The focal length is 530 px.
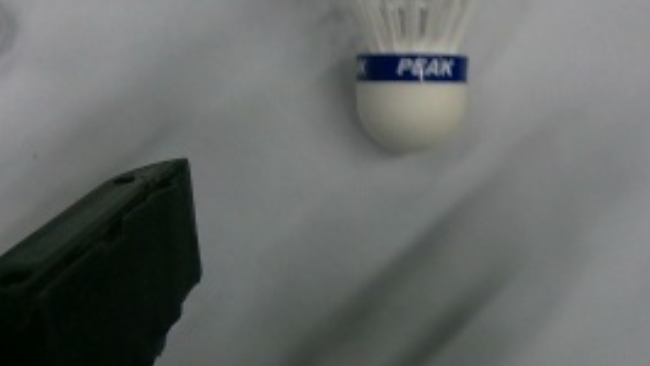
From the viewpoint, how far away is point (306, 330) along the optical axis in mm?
134

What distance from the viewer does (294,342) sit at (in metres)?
0.134

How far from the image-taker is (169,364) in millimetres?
134

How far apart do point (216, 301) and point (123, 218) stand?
2.48 inches

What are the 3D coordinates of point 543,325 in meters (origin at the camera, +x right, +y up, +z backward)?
(0.058, -0.038, -0.134)

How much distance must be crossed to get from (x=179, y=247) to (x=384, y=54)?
2.25 inches

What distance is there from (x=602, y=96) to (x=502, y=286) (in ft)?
0.197

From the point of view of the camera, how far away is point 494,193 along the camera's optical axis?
13.6 centimetres

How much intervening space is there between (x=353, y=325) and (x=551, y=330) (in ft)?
0.172

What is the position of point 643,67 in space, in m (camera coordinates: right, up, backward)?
(0.091, 0.033, -0.138)

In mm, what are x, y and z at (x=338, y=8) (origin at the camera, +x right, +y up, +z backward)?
(4, 46, -139)

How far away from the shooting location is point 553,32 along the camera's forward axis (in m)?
0.139

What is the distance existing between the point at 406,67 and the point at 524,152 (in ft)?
0.155

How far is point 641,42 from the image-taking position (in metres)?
0.139

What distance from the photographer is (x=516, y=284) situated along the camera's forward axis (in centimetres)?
13.5

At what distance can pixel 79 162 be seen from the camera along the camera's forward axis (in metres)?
0.136

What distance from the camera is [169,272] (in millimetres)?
86

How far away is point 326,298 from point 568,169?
73 millimetres
